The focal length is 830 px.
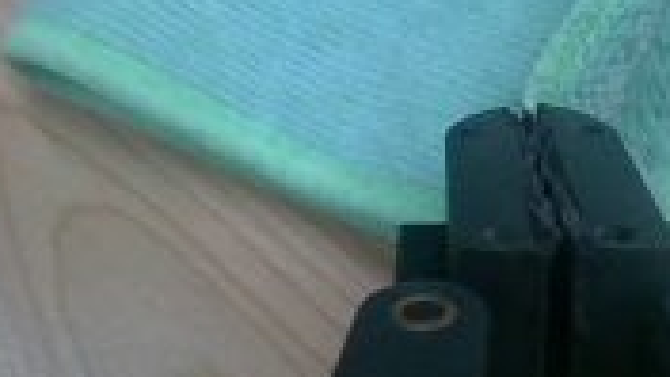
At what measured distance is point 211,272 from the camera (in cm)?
14.2

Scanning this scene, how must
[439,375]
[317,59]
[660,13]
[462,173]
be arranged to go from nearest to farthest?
[439,375]
[462,173]
[660,13]
[317,59]

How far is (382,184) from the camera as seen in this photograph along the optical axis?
136 mm

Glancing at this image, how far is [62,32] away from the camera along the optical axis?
160 mm

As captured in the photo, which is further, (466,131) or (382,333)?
(466,131)

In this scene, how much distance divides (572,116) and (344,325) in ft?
0.170

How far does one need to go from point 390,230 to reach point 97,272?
0.163 feet

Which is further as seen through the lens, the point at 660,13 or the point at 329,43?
the point at 329,43

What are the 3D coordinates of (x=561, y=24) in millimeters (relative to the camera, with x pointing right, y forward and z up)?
(39, 136, 28)

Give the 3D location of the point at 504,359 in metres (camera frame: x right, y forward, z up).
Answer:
(0.016, 0.078, -0.016)

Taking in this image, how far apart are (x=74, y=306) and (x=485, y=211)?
8.6cm

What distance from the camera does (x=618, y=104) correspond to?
0.124 metres

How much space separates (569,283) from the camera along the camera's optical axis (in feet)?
0.251

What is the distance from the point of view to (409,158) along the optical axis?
0.443ft

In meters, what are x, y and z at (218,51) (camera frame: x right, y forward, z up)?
(-0.021, 0.155, 0.025)

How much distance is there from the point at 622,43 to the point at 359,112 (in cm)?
4.7

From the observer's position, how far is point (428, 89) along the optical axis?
0.477 ft

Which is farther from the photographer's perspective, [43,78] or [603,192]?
[43,78]

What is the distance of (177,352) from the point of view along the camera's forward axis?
13.8cm

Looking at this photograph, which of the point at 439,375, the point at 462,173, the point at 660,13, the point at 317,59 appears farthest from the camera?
the point at 317,59

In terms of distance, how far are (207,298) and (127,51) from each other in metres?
0.050

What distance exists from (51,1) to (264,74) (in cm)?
4.6

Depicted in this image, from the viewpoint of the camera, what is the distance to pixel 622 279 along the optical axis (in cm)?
7.4
